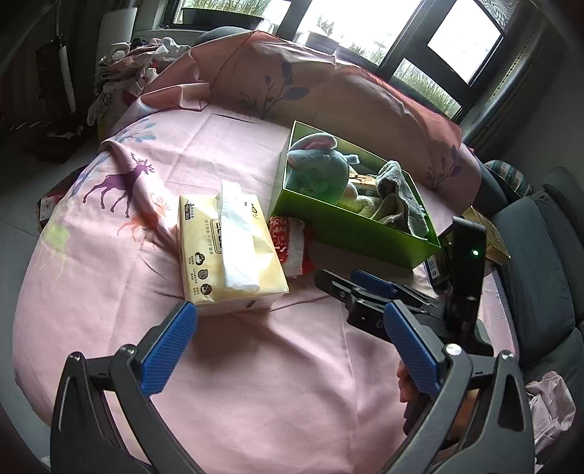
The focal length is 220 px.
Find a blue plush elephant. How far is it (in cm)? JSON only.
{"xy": [318, 168], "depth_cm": 26.9}
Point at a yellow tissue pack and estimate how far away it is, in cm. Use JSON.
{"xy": [230, 248], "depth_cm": 18.4}
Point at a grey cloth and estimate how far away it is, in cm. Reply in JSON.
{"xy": [402, 197], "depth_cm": 28.1}
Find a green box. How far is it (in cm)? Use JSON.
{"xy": [350, 230], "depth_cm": 28.8}
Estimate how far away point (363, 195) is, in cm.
33.6
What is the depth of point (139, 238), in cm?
21.0
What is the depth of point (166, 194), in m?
0.252
